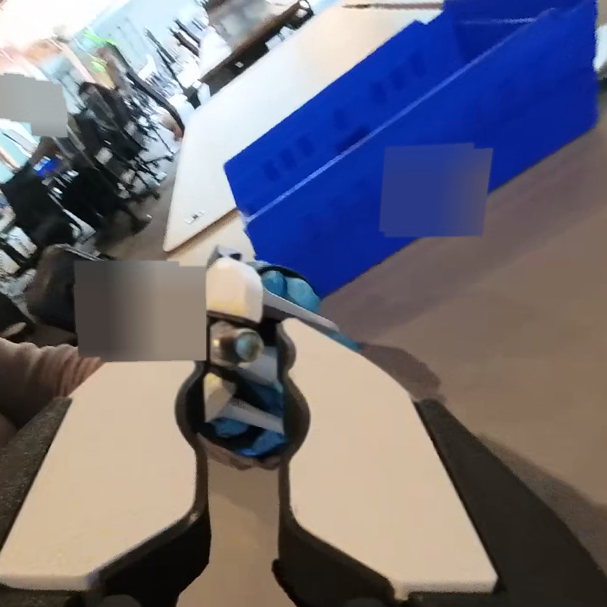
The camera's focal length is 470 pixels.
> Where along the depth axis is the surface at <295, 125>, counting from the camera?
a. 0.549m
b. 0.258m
a
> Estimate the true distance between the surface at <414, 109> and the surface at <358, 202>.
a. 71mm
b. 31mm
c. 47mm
a
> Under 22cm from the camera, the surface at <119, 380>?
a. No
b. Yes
b
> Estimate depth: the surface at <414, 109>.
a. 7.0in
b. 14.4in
b
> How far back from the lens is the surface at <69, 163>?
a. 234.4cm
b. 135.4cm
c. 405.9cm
c
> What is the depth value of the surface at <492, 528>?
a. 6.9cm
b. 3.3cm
a
